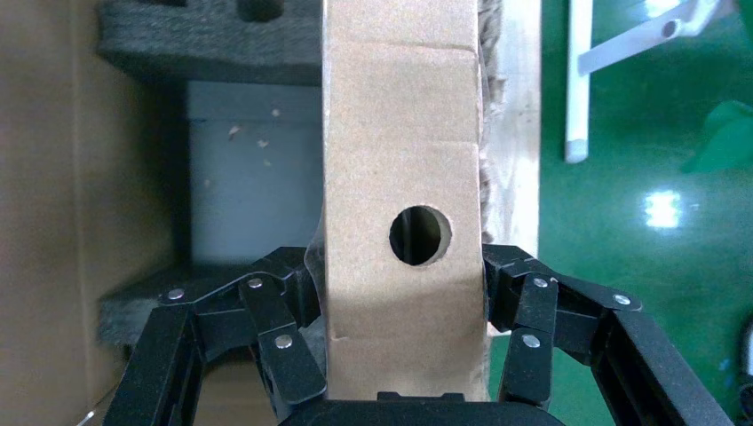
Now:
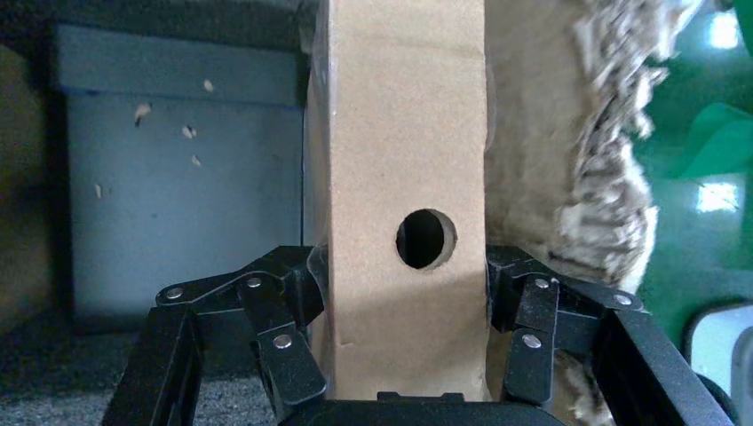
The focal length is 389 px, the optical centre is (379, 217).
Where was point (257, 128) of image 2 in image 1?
[308, 140]
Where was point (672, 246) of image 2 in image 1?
[725, 243]
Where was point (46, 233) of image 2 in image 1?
[176, 211]
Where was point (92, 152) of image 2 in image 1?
[203, 158]
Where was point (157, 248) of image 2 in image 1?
[242, 223]
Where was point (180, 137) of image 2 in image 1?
[257, 146]
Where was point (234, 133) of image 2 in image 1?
[293, 144]
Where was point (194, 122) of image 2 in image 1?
[267, 137]
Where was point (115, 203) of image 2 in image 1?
[217, 192]
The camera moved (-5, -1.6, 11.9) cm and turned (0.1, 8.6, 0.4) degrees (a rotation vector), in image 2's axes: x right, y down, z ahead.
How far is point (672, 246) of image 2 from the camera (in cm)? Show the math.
Same point in image 1: (725, 243)
Lens distortion: small
Corrected for the turn = (725, 243) rotated by (-0.1, -8.6, -0.4) degrees = (632, 239)
Shift in x = 632 - 672 = -40 px
Pixels from centre = 632 - 379 = 253 px
Depth = (focal length × move right - pixels from centre × move ahead) / shift = (389 × (-5) - 253 × 11.9) / (-40) = (-1945 - 3010.7) / (-40) = -4955.7 / (-40) = 123.9 cm
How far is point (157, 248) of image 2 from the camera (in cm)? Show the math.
Same point in image 1: (242, 223)
Lens distortion: small
Corrected for the turn = (242, 223) rotated by (-0.1, -8.6, -0.4) degrees = (172, 225)
Shift in y = 225 - 248 = -23 px
Pixels from centre = 225 - 217 = 8 px
Depth = (focal length × move down - pixels from centre × move ahead) / shift = (389 × (-1.6) - 8 × 11.9) / (-23) = (-622.4 - 95.2) / (-23) = -717.6 / (-23) = 31.2 cm
